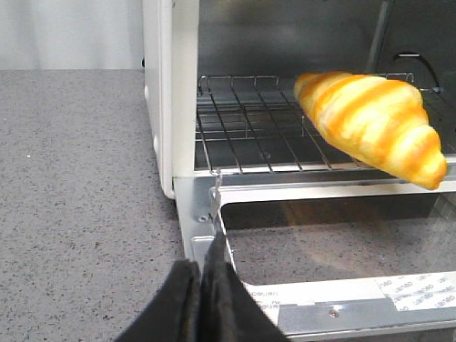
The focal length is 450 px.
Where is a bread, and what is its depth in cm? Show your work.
Location: (371, 116)
Endpoints: (357, 158), (391, 80)
Size in pixels = √((391 - 357)² + (158 - 80)²) = 85 px
Actual size ≈ 6.7 cm
Depth = focal length · actual size / size in pixels = 450 · 6.7 / 85 = 35.5 cm
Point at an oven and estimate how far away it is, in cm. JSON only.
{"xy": [361, 259], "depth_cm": 35.9}
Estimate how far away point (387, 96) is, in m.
0.33
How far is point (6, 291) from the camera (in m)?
0.32
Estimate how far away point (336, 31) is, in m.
0.56
